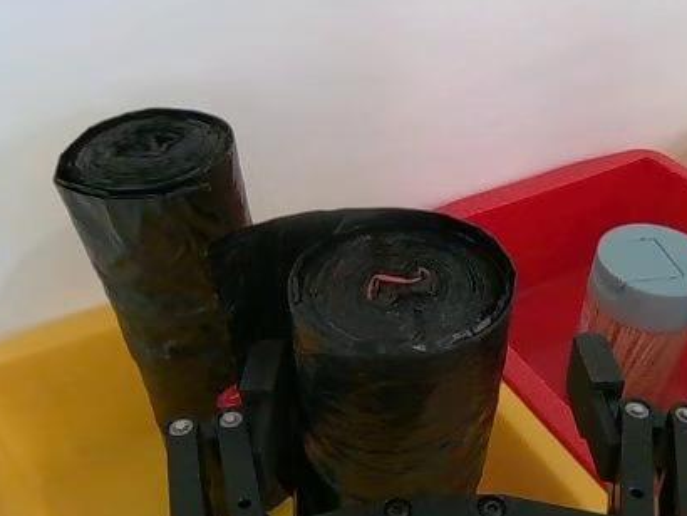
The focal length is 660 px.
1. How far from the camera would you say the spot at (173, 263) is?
From the look of it, the spot at (173, 263) is 188 mm from the camera.
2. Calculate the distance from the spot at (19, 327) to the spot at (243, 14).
The Euclidean distance from the spot at (19, 327) to the spot at (243, 14) measures 158 mm.
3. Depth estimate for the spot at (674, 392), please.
The spot at (674, 392) sits 321 mm from the camera.
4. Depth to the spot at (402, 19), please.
The spot at (402, 19) sits 278 mm from the camera.
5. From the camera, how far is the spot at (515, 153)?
The distance from the camera to the spot at (515, 153) is 352 mm.
